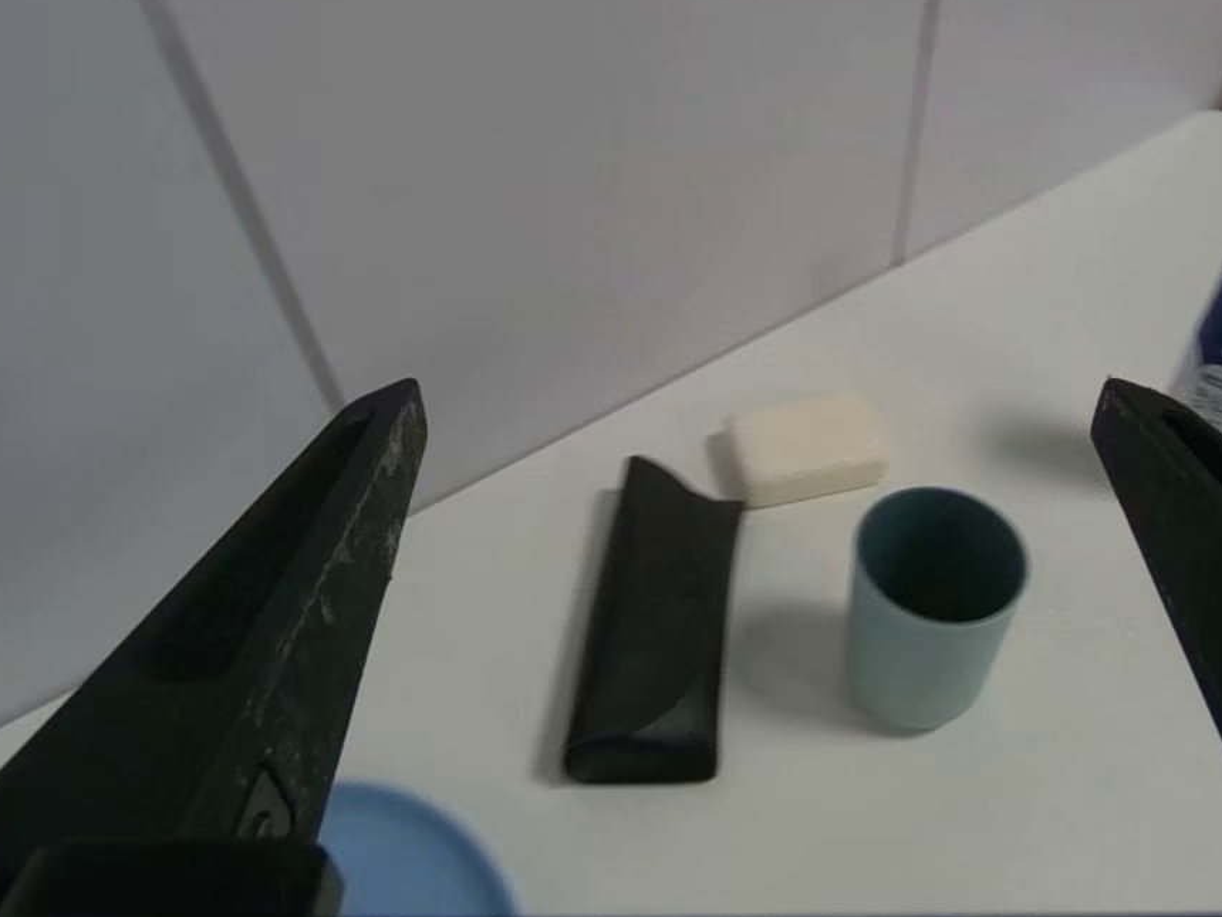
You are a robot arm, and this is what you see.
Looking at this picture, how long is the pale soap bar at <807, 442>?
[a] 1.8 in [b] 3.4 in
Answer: b
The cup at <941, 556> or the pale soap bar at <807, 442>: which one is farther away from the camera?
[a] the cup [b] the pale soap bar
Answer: b
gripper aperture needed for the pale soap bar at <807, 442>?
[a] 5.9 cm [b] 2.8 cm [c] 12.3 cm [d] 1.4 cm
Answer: a
